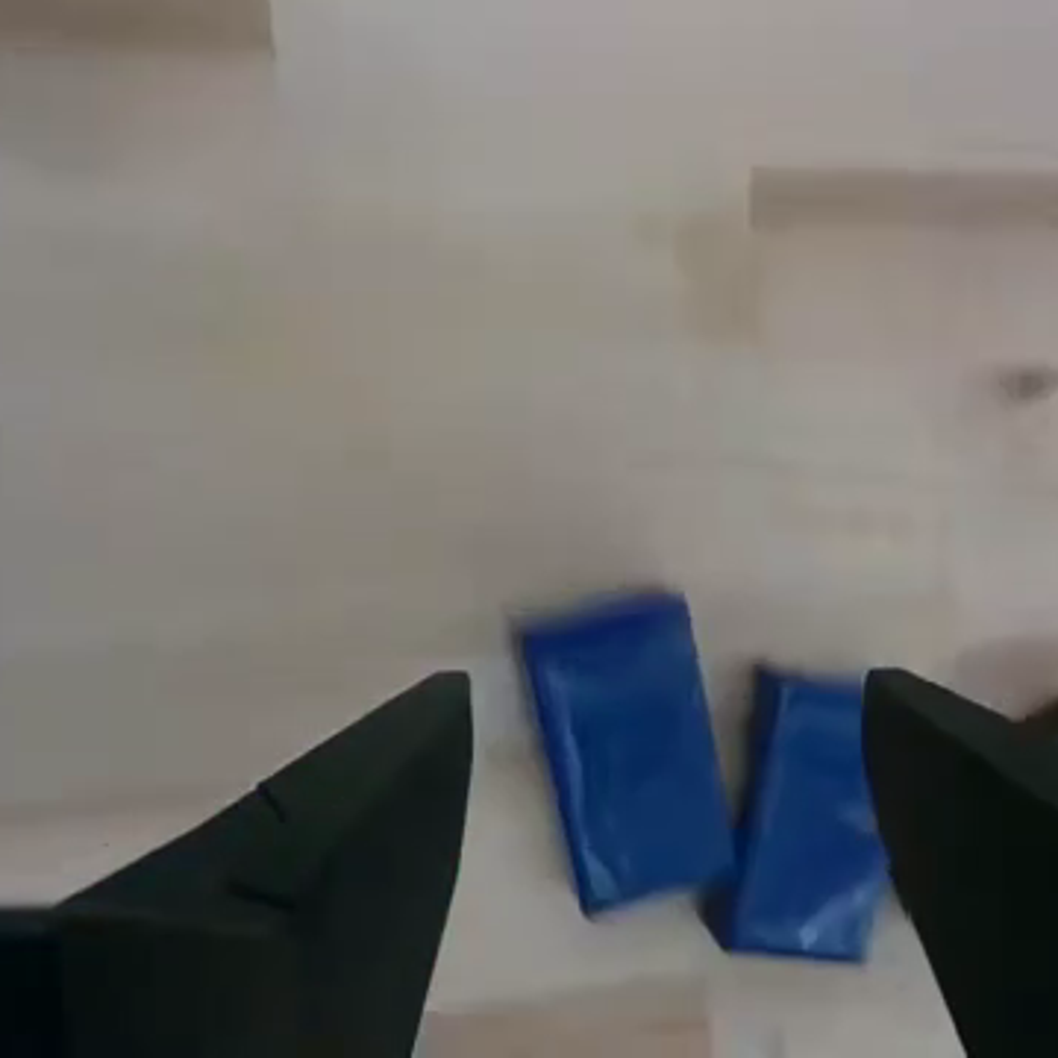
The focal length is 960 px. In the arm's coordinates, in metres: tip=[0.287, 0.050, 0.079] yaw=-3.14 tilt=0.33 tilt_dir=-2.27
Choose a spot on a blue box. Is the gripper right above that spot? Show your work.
Blue box: pixel (609, 656)
Spot straight below the gripper: (541, 587)
Offset right in the picture ≈ 0.010 m
Offset up in the picture ≈ -0.012 m
Picture right, in the arm's axes = (cos(yaw), sin(yaw)) = (cos(-3.14), sin(-3.14)) = (-1.000, -0.002)
Picture up, in the arm's axes = (-sin(yaw), cos(yaw)) = (0.002, -1.000)
Move = offset right × picture right + offset up × picture up = 0.010 × (-1.000, -0.002) + (-0.012) × (0.002, -1.000) = (-0.010, 0.012) m
Target = tip + move = (0.287, 0.050) + (-0.010, 0.012) = (0.277, 0.062) m
Length of the move = √((-0.010)² + 0.012²) = 0.016 m
Lined up (within 0.02 m)? 0.016 < 0.02, so yes
